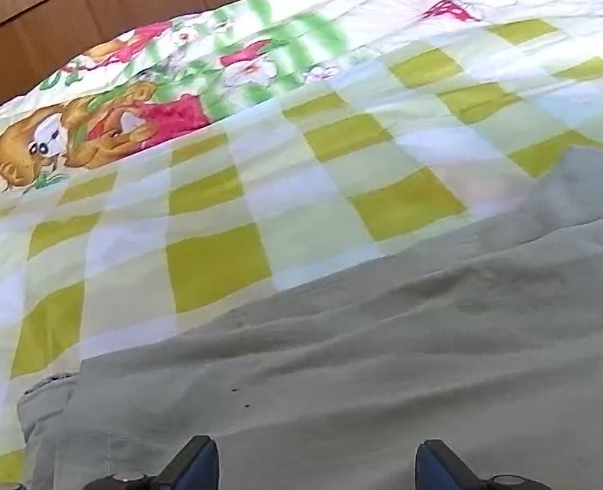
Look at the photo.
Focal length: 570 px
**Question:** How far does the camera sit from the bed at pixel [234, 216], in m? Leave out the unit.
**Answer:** 0.358

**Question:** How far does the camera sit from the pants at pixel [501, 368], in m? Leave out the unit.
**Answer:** 0.186

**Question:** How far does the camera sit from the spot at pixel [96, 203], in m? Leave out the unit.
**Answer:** 0.450

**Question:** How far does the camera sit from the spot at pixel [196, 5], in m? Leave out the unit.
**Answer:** 2.073

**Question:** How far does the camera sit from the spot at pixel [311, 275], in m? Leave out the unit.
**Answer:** 0.277

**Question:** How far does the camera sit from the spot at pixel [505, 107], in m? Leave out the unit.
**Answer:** 0.397

